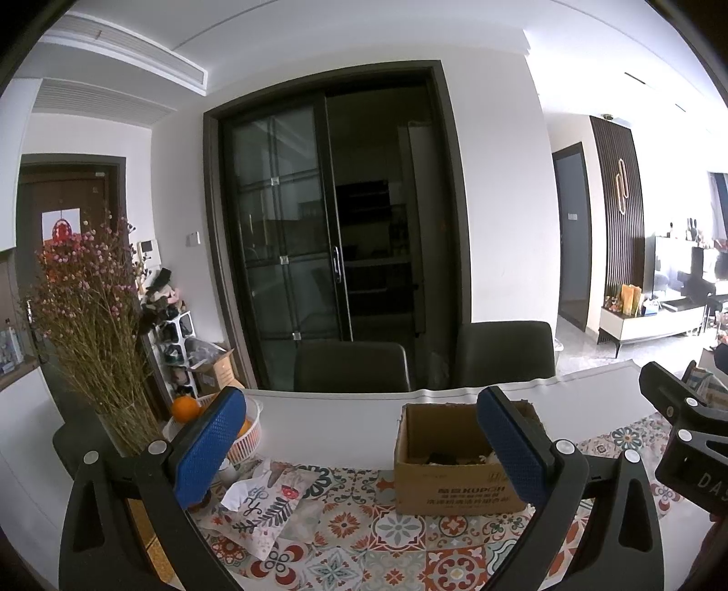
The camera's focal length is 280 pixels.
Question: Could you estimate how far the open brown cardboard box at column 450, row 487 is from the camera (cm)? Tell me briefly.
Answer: Somewhere near 33 cm.

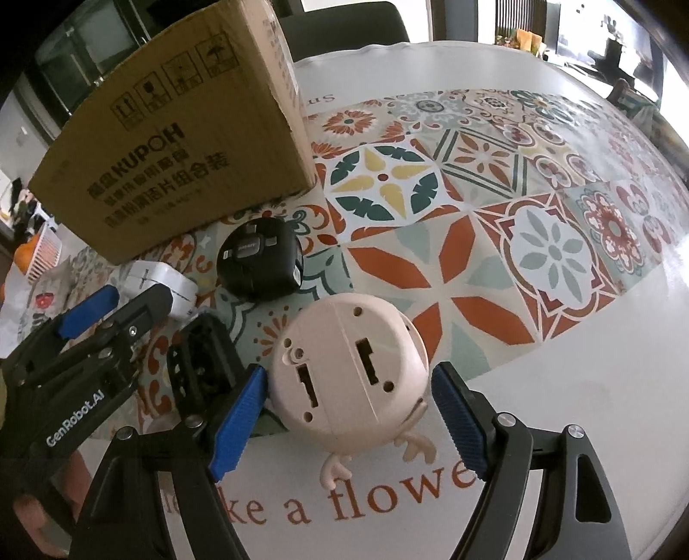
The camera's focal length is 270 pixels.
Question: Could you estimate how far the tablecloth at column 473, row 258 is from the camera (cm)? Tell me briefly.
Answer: Somewhere near 15 cm.

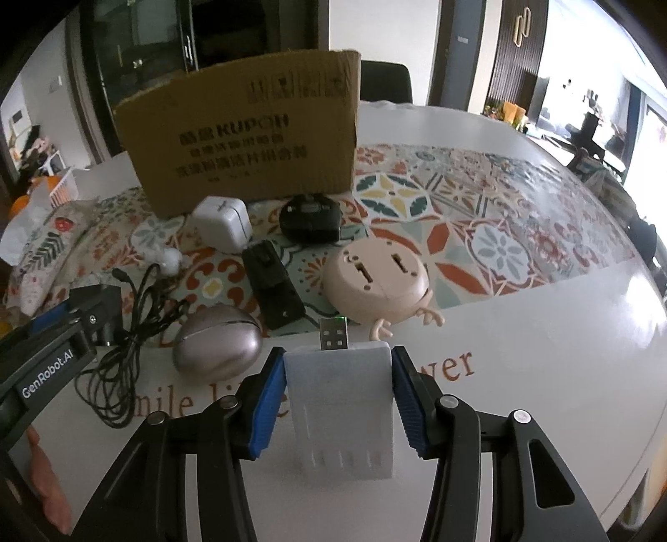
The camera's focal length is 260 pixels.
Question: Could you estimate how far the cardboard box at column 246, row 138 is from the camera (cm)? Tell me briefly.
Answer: Somewhere near 20 cm.

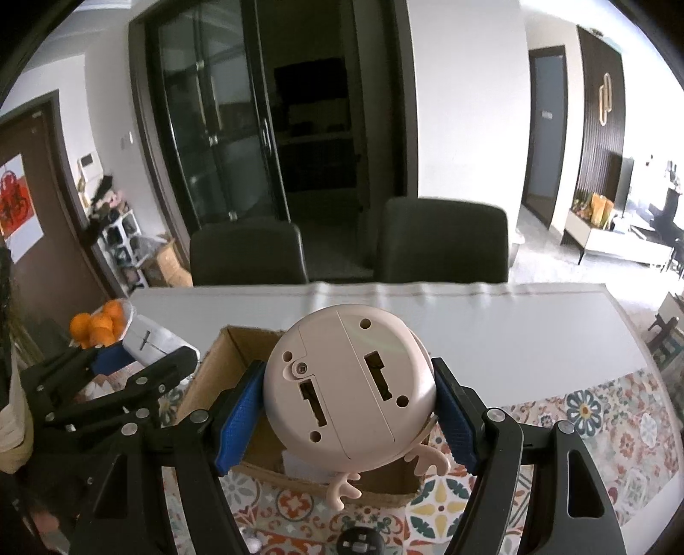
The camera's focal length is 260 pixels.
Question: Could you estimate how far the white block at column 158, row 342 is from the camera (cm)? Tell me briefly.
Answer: Somewhere near 12 cm.

